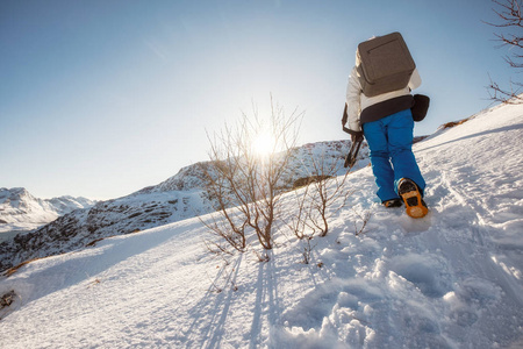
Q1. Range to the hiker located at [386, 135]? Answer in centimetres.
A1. Somewhere near 196.7 centimetres.

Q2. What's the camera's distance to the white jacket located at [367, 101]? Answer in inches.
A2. 76.7 inches.

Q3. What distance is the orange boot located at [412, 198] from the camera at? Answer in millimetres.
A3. 1577 millimetres from the camera.

